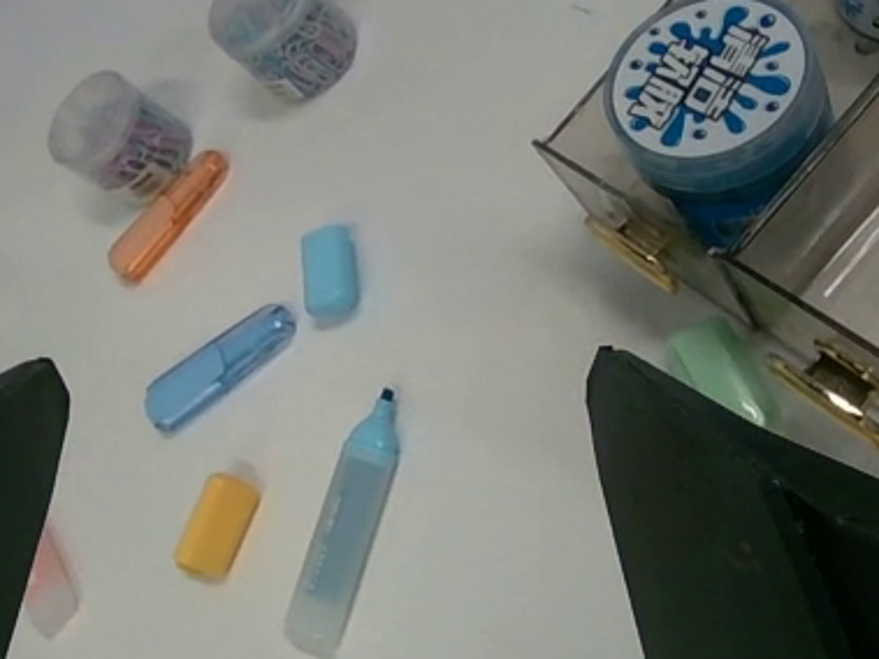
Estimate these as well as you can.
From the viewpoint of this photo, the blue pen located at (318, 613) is 13.8 inches away.
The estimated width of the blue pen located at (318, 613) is 0.9 inches.
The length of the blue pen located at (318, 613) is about 4.1 inches.
